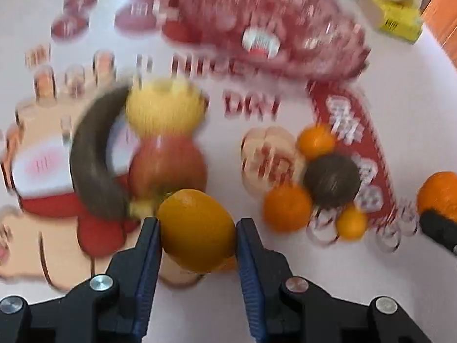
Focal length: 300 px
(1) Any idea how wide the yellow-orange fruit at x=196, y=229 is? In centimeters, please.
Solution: 3.7cm
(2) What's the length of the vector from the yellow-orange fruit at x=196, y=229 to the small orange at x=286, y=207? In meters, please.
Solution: 0.158m
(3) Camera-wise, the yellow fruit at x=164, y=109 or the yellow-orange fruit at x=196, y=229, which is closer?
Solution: the yellow-orange fruit
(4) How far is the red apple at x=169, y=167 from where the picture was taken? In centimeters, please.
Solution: 22.3cm
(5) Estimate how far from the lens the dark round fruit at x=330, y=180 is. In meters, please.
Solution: 0.255m
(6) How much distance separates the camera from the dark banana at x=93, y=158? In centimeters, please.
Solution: 24.9cm
